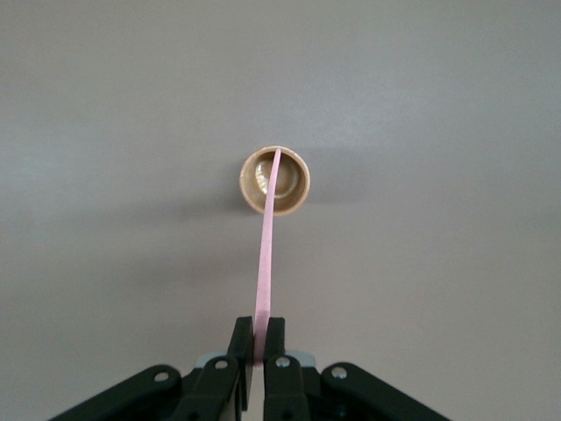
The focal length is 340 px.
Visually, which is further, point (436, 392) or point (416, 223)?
point (436, 392)

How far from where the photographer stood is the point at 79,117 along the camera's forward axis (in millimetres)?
508

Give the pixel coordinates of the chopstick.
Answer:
(265, 254)

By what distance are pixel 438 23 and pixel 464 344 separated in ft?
1.660

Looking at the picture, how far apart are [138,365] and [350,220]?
0.431 m

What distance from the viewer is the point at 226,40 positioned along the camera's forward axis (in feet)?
1.606

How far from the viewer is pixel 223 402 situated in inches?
3.69

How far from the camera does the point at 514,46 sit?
1.600 feet

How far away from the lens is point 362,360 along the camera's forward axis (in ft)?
1.869

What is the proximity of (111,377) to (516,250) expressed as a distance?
27.75 inches

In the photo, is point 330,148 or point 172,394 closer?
point 172,394

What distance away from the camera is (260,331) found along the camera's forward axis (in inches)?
6.23

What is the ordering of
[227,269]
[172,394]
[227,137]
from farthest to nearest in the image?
[227,269]
[227,137]
[172,394]

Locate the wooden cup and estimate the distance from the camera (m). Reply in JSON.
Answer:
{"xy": [290, 182], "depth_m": 0.514}

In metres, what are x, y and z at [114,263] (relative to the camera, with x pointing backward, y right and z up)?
(-0.545, -0.271, -0.083)

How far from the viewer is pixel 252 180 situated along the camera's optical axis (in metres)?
0.480

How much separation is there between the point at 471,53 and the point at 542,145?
0.582ft

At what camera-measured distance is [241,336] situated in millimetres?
140

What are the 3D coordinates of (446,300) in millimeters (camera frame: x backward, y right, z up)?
(-551, 268, -145)
